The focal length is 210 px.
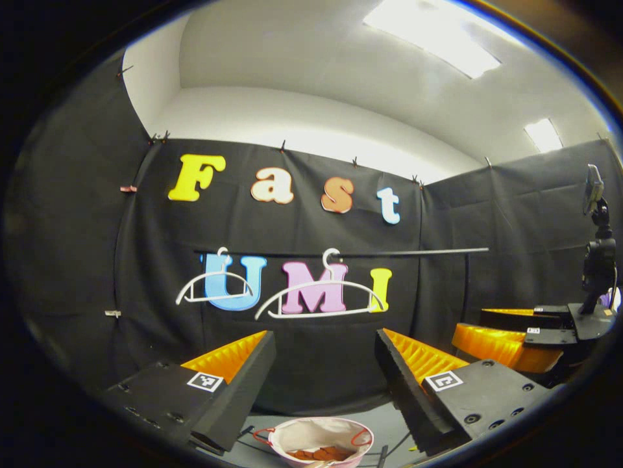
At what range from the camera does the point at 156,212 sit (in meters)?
0.909

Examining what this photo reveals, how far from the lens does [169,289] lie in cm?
83.6

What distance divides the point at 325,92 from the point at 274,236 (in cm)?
220.5

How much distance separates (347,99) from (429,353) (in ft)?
9.161

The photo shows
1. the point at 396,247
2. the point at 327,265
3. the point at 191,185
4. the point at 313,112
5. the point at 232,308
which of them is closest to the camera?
the point at 327,265

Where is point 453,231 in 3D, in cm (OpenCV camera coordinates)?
(81.9, -2.3, 100.0)

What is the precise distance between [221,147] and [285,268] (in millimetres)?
946

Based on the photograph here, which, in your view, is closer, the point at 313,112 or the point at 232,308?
the point at 232,308

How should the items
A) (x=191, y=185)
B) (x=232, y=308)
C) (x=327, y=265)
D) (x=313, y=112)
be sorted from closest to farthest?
(x=327, y=265), (x=232, y=308), (x=191, y=185), (x=313, y=112)

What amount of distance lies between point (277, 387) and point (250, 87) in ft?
10.825

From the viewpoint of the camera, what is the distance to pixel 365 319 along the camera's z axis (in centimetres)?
105.4

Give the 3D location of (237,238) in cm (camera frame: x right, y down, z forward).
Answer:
(-37.9, 2.7, 100.7)

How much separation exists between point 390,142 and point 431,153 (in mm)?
653

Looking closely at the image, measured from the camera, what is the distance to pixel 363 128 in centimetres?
201.3

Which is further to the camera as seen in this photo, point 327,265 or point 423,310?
point 423,310

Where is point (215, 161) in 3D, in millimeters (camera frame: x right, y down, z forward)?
(-591, -498, 1095)

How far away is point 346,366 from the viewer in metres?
0.958

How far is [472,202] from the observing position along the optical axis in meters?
0.981

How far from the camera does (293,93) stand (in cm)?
199.7

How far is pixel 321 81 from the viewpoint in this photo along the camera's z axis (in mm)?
1804

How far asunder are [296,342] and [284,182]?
1.012m

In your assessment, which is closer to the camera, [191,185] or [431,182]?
[191,185]

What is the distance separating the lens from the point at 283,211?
112.1cm
